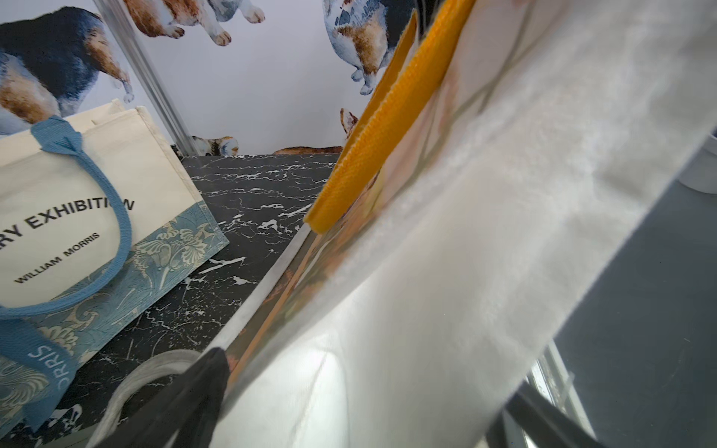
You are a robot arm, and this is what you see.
The remaining forward travel before the fingers are even with the canvas bag at 56,209 is 7.5 inches.
To line the gripper up with the canvas bag at 56,209, it needs to move 12.9 inches to the left.
